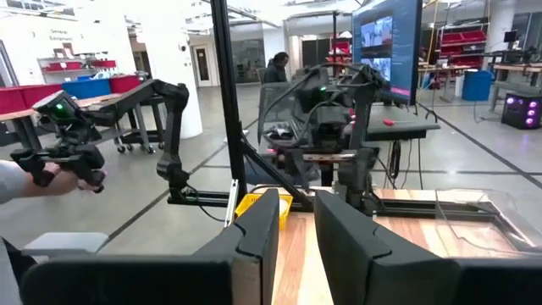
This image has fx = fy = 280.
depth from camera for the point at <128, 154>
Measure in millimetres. 4265 millimetres
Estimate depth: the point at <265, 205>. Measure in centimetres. 8.9 centimetres
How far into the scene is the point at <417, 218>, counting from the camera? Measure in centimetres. 79.4 centimetres
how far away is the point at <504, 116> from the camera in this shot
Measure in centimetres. 448.1 centimetres
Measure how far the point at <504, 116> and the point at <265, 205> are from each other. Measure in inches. 231.3 inches
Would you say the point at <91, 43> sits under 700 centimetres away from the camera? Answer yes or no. yes
